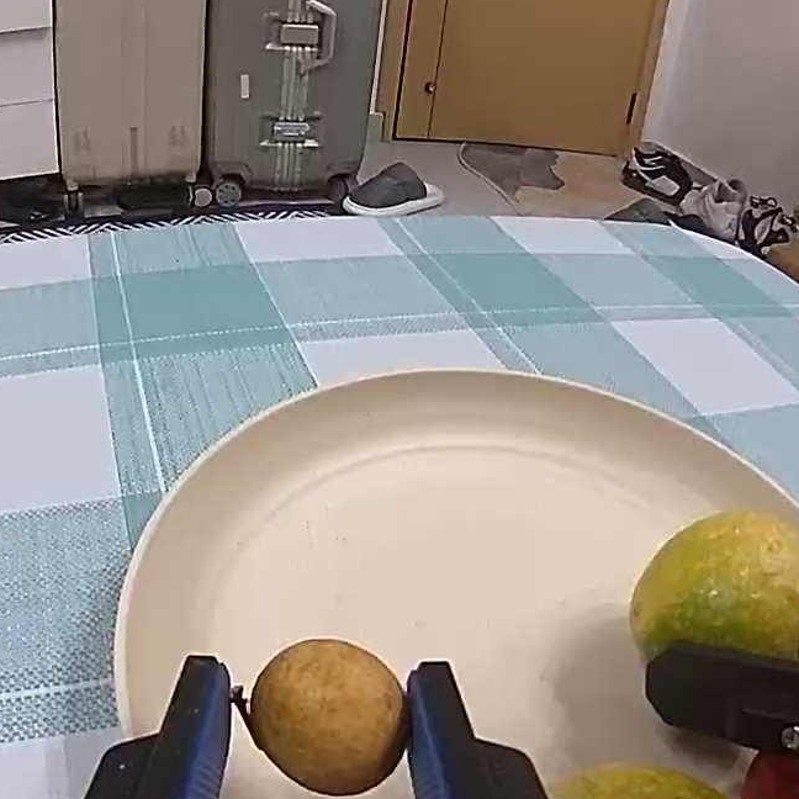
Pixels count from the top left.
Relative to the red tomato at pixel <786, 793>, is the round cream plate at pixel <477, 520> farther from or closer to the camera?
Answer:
farther
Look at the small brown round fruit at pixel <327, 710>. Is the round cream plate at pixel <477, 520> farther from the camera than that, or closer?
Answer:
farther
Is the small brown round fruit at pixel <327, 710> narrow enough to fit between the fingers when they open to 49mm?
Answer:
yes
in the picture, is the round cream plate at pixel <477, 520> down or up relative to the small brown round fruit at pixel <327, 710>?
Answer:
up
